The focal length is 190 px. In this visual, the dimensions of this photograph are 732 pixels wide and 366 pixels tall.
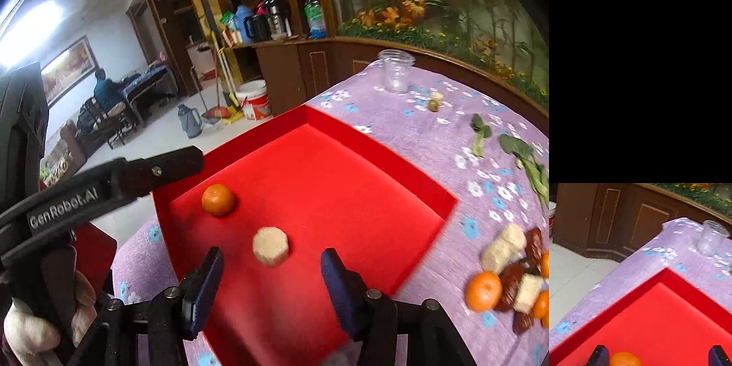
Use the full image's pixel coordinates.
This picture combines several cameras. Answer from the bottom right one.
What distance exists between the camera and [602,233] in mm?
1555

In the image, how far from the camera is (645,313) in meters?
0.26

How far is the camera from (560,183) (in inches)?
53.35

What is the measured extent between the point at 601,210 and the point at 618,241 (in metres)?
0.32

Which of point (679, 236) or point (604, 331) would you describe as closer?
point (604, 331)

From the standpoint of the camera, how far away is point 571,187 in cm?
134.1

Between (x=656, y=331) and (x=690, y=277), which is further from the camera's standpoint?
(x=690, y=277)

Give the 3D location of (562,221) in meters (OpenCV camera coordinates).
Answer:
(-0.694, -0.478, 1.532)

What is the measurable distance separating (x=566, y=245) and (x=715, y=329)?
63.45 inches

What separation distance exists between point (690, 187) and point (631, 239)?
629 mm

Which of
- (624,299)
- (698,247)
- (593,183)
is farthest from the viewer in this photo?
(593,183)

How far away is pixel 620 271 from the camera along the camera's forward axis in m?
0.34

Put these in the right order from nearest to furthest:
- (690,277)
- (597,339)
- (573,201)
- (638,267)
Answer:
(597,339)
(638,267)
(690,277)
(573,201)

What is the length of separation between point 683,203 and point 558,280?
3.489 ft

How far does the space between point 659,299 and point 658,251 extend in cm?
15.6

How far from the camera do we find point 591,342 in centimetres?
19.5

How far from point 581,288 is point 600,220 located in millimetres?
559

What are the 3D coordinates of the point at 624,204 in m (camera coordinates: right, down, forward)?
(-0.136, -0.559, 1.441)

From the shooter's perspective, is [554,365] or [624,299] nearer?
[554,365]

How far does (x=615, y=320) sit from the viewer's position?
9.05 inches

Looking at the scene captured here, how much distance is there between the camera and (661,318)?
264 millimetres

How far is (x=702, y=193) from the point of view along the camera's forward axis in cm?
125.0

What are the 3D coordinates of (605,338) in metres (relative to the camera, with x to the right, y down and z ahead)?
(-0.042, 0.072, 0.206)
